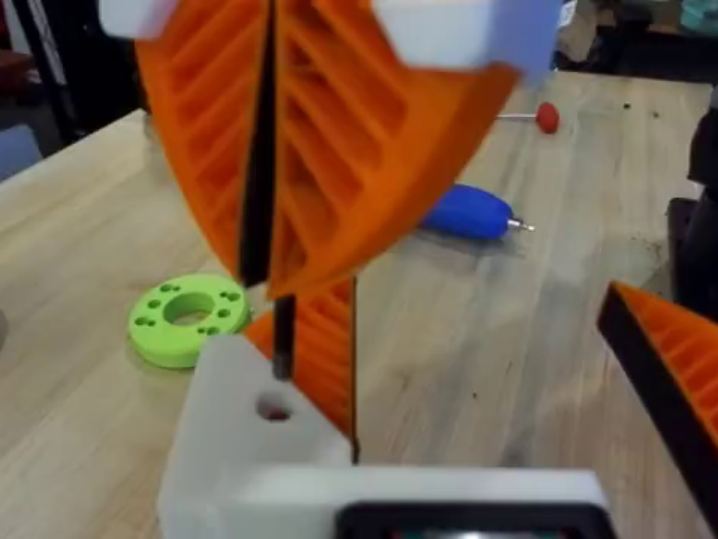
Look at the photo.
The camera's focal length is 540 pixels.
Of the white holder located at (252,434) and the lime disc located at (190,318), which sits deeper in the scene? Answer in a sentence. The lime disc is further.
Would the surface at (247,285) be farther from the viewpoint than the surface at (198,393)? yes
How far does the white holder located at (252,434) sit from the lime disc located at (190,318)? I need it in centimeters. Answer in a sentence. The distance is about 32.4 cm.
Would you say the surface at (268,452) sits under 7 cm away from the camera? no
